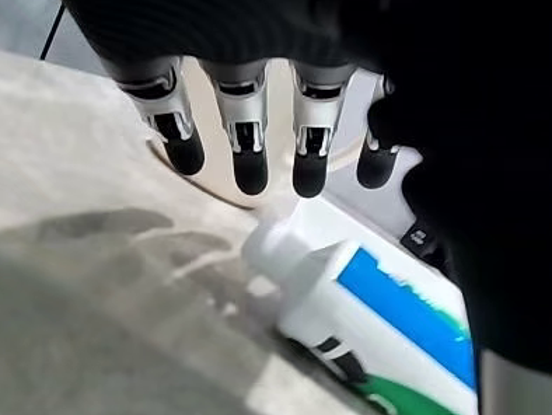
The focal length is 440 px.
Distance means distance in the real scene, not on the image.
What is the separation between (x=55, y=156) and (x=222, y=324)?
9.7cm

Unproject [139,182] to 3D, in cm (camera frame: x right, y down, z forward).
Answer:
(-6.5, -1.1, 21.2)

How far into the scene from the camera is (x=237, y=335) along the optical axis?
0.164 metres

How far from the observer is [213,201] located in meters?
0.254

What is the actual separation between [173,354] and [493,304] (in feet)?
0.367

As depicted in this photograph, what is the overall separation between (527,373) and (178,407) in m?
0.118

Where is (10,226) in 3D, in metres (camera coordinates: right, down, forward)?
(-0.083, 0.006, 0.141)

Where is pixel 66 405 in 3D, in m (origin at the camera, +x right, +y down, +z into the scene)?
(-0.072, 0.069, 0.148)

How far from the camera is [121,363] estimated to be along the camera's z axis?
0.474 ft

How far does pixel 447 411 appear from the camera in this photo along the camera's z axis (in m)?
0.163

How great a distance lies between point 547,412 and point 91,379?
0.134m

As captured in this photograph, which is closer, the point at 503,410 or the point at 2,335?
the point at 503,410

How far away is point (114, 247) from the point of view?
0.532 feet

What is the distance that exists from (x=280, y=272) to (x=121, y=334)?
8.1 centimetres

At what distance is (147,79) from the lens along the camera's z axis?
0.112 meters

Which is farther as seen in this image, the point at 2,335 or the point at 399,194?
the point at 399,194

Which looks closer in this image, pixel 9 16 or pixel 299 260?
pixel 299 260

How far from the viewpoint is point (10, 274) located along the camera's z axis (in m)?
0.137

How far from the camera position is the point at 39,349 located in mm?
144

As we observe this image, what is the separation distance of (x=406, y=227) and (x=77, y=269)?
0.513m

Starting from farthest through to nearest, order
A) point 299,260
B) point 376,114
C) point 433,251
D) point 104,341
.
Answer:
point 433,251 → point 299,260 → point 104,341 → point 376,114

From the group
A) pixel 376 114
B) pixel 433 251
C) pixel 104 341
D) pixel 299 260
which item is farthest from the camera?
pixel 433 251

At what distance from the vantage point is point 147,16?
85mm
